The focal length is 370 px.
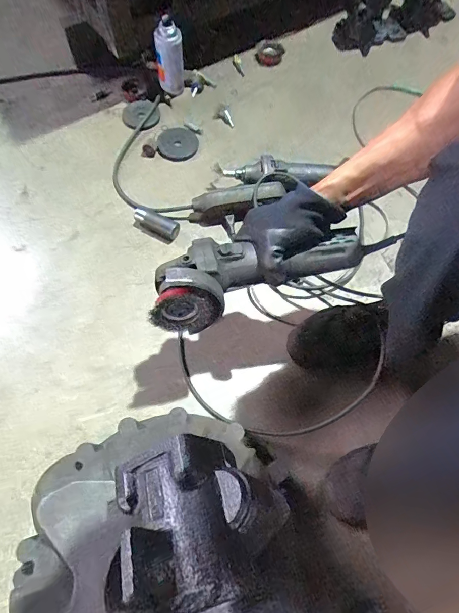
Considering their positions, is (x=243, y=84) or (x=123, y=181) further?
(x=243, y=84)

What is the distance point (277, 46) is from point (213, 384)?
0.902 metres

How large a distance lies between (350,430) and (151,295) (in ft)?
1.353

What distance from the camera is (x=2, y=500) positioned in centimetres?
53.7

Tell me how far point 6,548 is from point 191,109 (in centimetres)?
90.3

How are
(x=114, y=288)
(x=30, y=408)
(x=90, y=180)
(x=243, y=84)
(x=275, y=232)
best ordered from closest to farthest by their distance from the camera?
1. (x=275, y=232)
2. (x=30, y=408)
3. (x=114, y=288)
4. (x=90, y=180)
5. (x=243, y=84)

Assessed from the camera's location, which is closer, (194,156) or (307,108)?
(194,156)

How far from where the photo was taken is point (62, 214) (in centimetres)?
73.3

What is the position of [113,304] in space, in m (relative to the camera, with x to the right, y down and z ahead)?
(-0.210, -0.003, 0.674)

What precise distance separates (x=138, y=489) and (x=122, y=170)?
0.662m

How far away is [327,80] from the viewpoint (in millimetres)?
963

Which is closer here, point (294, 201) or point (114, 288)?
point (294, 201)

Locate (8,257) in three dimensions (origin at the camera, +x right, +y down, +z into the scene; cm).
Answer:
(-41.7, -9.2, 70.1)

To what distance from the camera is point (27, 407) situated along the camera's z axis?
1.928ft

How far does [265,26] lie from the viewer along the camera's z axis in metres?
1.107

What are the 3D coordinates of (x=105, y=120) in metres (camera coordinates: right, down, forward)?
(-0.282, -0.420, 0.841)

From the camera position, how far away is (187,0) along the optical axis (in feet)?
2.597

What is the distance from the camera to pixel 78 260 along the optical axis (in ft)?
2.308

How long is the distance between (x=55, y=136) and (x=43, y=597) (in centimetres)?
81.9

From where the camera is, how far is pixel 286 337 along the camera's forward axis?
0.654m

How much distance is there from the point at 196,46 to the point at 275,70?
20.5 cm

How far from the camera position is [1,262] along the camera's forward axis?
695mm

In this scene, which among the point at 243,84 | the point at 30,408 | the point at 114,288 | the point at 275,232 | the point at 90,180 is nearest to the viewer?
the point at 275,232
